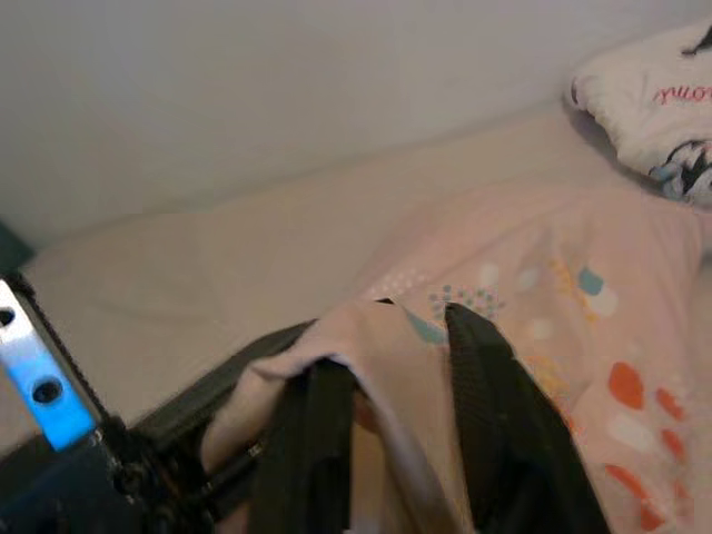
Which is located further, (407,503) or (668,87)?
(668,87)

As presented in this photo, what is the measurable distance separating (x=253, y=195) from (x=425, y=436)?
2.929 ft

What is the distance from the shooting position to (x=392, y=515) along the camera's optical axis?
0.08 m

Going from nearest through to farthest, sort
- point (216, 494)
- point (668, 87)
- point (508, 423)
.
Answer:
point (508, 423) → point (216, 494) → point (668, 87)

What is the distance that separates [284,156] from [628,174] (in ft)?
2.03

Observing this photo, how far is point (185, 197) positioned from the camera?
0.99 metres

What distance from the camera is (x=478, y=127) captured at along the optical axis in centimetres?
88.7

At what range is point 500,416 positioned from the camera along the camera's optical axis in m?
0.07

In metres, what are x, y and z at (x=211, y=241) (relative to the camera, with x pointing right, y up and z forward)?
(-0.268, 0.035, 0.847)

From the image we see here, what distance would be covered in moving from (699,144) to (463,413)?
650 millimetres

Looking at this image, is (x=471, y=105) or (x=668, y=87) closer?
(x=668, y=87)

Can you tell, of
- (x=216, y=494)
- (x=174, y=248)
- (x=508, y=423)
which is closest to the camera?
(x=508, y=423)

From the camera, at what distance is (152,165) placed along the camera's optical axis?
3.063 feet

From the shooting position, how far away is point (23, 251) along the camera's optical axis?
106.1 cm

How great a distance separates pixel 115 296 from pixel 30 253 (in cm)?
42.4

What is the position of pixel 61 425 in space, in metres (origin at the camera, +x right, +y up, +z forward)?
(-0.063, -0.035, 0.096)

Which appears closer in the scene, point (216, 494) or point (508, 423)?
point (508, 423)

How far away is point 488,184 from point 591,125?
22.4 cm

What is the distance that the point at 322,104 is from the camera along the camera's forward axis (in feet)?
2.84

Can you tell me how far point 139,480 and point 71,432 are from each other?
0.02 metres

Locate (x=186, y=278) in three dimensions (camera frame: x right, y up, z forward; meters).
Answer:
(-0.296, -0.031, 0.794)

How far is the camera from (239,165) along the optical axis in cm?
94.2

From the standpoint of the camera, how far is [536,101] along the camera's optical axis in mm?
874
